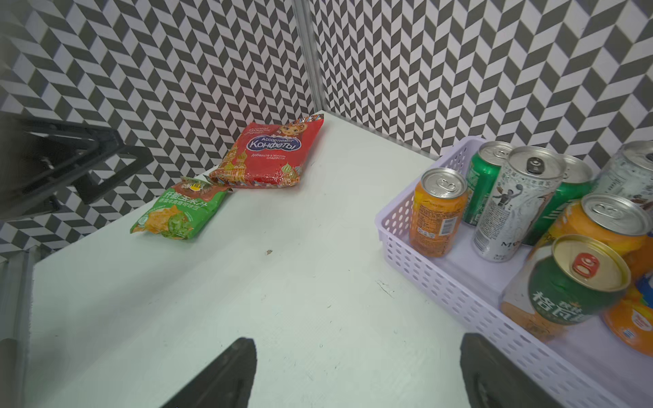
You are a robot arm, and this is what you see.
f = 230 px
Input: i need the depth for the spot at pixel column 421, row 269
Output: approx. 28.2 cm
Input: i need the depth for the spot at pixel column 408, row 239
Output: approx. 35.9 cm
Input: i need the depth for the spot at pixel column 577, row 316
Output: approx. 20.4 cm
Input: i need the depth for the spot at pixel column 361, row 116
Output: approx. 61.5 cm
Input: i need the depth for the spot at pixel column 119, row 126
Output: approx. 45.3 cm
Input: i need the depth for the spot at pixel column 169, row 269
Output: approx. 38.6 cm
